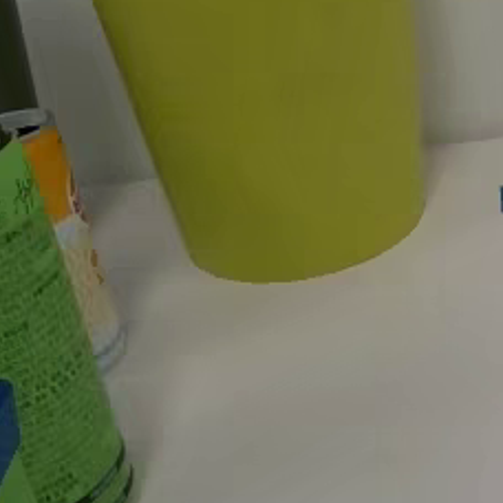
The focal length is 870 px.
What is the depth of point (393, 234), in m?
0.515
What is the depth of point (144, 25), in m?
0.442
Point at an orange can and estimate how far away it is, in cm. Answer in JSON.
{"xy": [40, 135], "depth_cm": 40.5}
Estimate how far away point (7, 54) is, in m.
0.487
